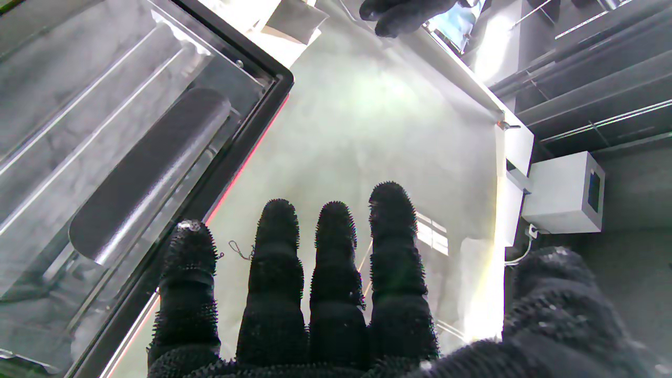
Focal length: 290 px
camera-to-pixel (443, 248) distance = 0.86 meters
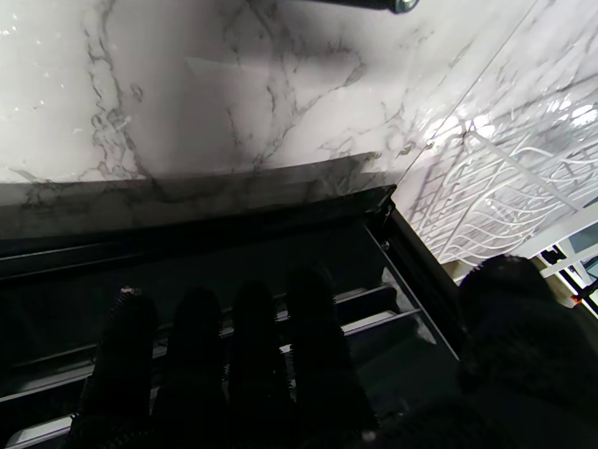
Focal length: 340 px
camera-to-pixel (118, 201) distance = 0.18 meters
